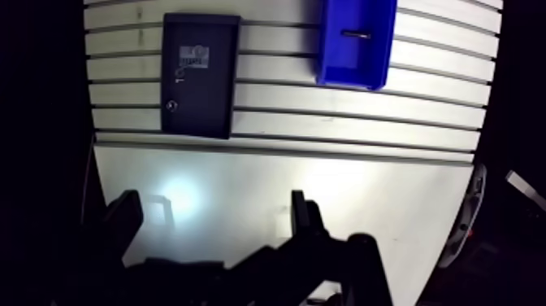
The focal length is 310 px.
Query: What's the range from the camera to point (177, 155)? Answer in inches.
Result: The depth is 22.3 in.
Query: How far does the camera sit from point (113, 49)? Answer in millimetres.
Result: 492 mm.
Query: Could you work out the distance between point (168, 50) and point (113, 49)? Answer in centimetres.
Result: roughly 11.6 cm
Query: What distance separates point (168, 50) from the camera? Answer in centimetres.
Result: I'd estimate 48.7 cm.
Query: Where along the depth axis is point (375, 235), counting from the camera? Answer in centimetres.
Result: Point (375, 235) sits about 63.5 cm away.
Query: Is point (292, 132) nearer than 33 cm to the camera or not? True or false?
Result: False
